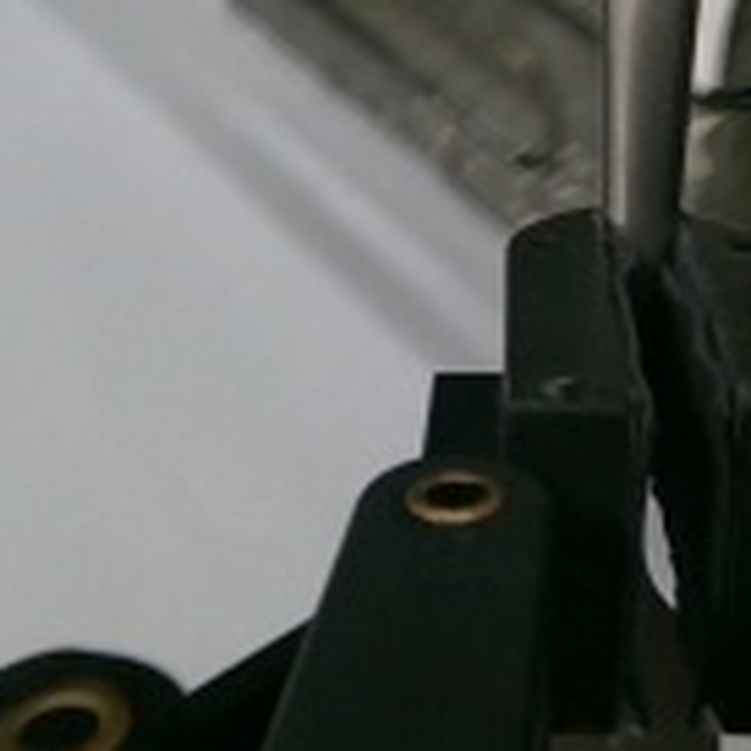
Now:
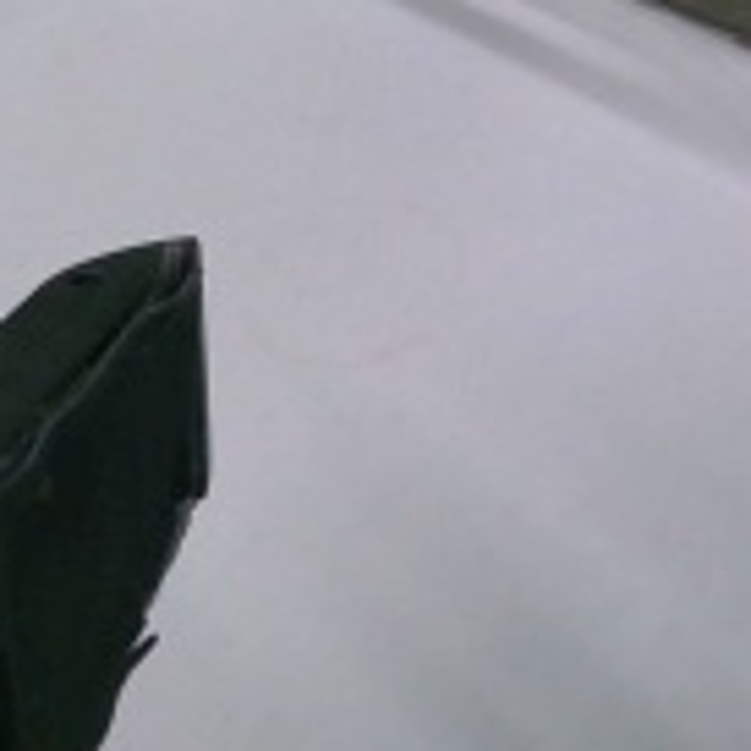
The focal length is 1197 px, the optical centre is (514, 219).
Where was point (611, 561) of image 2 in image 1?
out of view
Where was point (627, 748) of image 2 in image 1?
out of view
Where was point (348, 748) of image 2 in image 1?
out of view
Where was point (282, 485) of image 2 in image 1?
out of view
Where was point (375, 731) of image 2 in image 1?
out of view
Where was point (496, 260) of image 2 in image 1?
hidden
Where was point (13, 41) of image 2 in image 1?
out of view
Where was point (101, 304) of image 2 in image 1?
on the gripper
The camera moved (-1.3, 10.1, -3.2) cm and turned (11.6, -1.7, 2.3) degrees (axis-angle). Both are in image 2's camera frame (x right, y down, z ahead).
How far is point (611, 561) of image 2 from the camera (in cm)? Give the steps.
Match in image 1: out of view, so can't triangulate
Depth ≈ 16.2 cm
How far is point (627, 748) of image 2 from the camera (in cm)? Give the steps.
Match in image 1: out of view, so can't triangulate
Depth ≈ 14.4 cm
